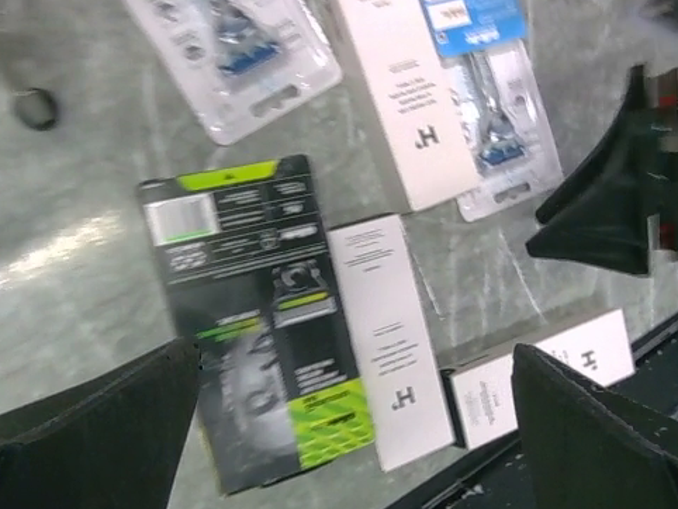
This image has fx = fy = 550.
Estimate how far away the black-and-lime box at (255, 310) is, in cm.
31.6
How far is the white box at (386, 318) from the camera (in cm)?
37.3
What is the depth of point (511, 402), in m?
0.40
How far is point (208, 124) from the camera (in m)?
0.35
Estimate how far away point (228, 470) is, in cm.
30.8
